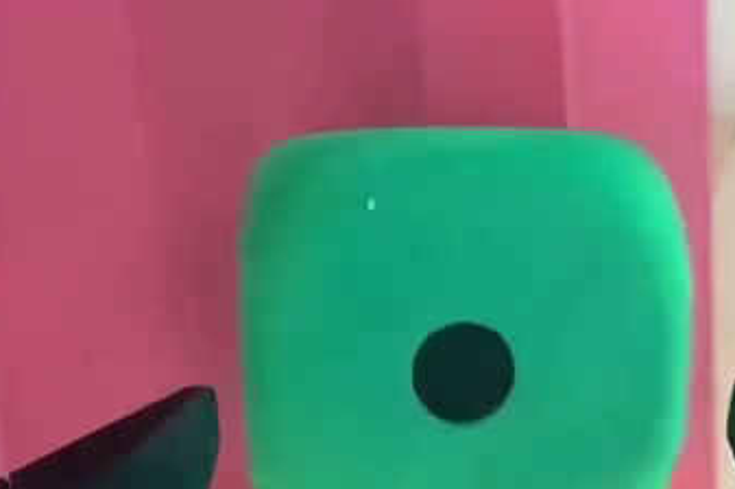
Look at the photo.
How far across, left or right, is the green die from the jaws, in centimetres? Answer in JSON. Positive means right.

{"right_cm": -0.4}

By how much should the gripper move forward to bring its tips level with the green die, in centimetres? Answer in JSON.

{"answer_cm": 1.1}

